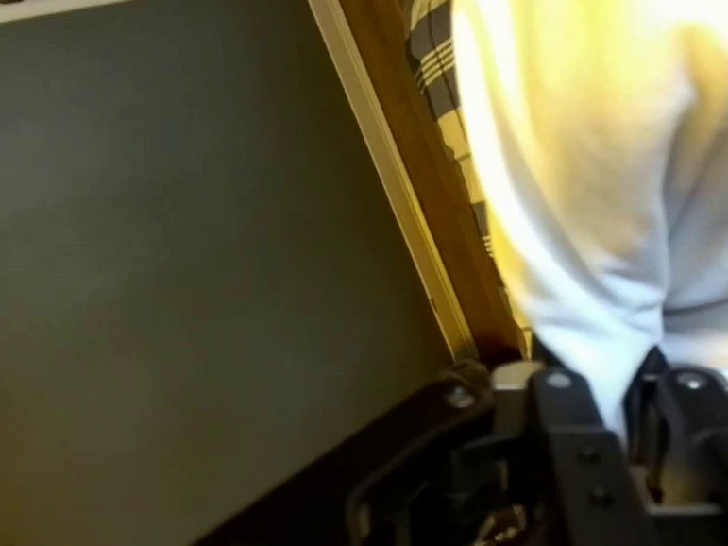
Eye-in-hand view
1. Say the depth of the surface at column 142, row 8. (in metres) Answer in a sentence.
The depth of the surface at column 142, row 8 is 2.212 metres.
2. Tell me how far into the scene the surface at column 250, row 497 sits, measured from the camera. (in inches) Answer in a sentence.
In camera coordinates, the surface at column 250, row 497 has a depth of 85.8 inches.
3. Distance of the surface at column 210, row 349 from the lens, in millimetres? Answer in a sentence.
The surface at column 210, row 349 lies at roughly 2178 millimetres from the camera.
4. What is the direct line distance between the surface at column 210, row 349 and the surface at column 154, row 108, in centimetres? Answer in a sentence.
The distance from the surface at column 210, row 349 to the surface at column 154, row 108 is 74.6 centimetres.
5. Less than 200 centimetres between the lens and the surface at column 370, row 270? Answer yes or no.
No.
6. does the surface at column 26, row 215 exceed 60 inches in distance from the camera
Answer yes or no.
Yes.
